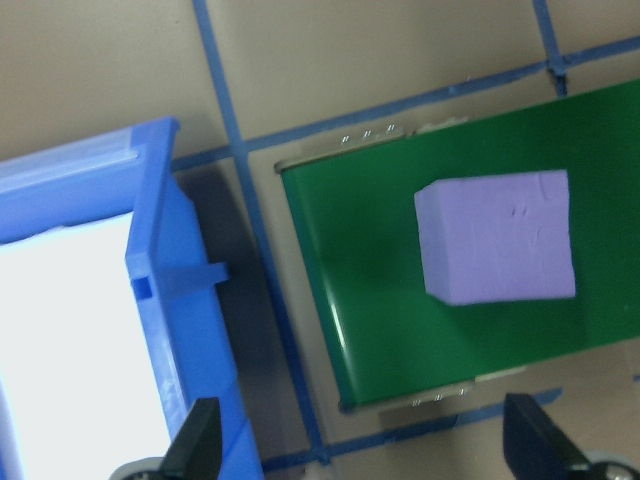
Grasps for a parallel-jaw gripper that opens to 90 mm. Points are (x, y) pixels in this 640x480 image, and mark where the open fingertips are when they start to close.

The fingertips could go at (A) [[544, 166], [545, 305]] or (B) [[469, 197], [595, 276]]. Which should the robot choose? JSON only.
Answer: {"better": "A", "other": "finger_hits_object"}

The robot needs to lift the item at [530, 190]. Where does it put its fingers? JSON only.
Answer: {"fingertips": [[471, 163], [499, 318]]}

